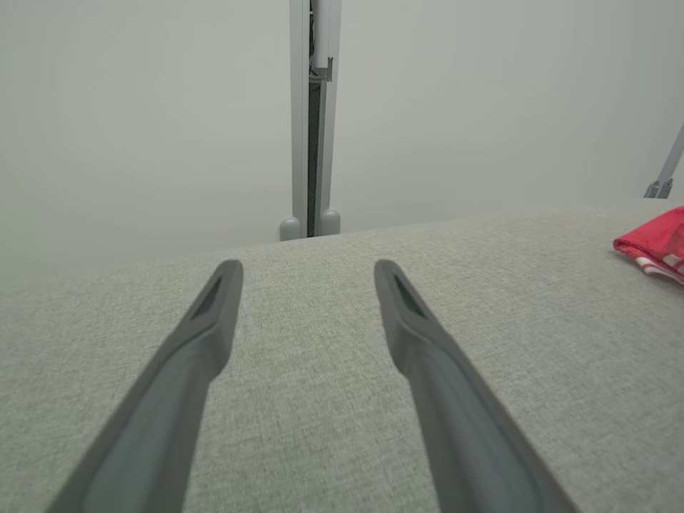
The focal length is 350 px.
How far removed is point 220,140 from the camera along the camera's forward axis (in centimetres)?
52.2

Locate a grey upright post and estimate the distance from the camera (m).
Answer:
[300,122], 0.563 m

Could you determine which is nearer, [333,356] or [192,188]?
[333,356]

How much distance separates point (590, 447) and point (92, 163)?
0.59 metres

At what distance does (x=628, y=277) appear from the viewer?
258mm

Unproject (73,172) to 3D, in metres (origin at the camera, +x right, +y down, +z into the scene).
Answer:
(-0.377, -0.120, 0.456)

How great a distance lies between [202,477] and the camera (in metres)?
0.12

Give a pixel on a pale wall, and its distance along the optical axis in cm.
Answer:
[77, 106], 42.8 cm

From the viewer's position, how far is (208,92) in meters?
0.49

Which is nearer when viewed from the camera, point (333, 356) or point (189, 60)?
point (333, 356)

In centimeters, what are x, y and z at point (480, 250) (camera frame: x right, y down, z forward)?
(11.6, -0.5, 29.3)

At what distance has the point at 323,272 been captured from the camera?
253 millimetres

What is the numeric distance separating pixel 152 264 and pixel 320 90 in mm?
427

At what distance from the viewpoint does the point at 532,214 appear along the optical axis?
0.39 m

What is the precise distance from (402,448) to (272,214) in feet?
1.71

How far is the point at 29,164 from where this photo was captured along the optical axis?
431 mm

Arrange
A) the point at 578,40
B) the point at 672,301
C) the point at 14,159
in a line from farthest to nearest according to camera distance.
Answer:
1. the point at 578,40
2. the point at 14,159
3. the point at 672,301

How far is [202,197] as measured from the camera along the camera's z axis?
0.55 meters

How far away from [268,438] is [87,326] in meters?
0.14
